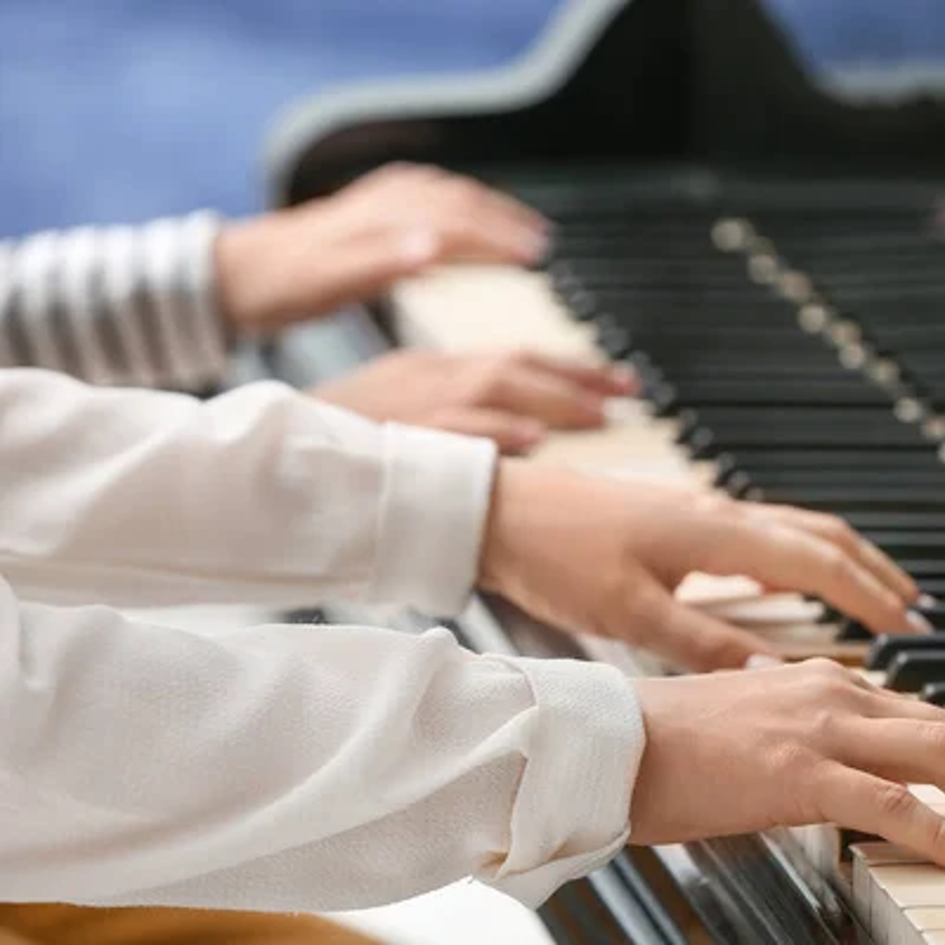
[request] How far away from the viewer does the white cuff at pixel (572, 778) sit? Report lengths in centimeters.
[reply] 120.0 centimeters
